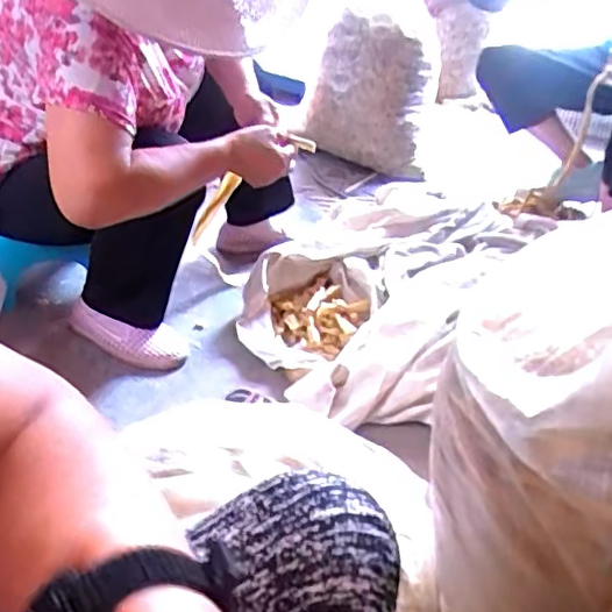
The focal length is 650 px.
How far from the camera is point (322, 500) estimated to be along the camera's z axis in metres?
0.355

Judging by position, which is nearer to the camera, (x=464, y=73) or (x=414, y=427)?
(x=414, y=427)

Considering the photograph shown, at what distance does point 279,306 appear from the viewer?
1146mm

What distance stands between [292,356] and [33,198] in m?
0.468

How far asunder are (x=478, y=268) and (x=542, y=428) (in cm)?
79.5

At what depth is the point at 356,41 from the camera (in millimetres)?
1400

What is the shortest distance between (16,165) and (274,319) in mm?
480

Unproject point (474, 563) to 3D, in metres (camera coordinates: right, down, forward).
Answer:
(0.128, 0.196, 0.491)

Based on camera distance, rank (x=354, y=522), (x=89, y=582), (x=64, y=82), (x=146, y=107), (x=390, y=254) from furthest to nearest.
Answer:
(x=390, y=254), (x=146, y=107), (x=64, y=82), (x=354, y=522), (x=89, y=582)

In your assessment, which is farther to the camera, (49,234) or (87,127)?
(49,234)

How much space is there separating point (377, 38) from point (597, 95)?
457mm

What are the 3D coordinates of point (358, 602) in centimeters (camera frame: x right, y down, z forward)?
(2.8, 15.6, 34.2)

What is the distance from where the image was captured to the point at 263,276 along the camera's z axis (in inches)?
45.91

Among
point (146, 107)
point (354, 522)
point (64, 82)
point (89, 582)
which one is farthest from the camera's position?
point (146, 107)

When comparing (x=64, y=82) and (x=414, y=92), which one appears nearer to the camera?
(x=64, y=82)

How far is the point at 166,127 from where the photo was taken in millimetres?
951

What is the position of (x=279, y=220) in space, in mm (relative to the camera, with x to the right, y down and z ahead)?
(-54, -175, 1328)

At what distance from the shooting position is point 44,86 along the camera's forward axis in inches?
30.93

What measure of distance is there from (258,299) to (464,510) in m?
0.728

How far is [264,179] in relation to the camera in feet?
2.945

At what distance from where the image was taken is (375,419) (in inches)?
37.56

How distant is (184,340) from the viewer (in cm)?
114.4

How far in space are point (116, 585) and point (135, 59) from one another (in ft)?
2.390
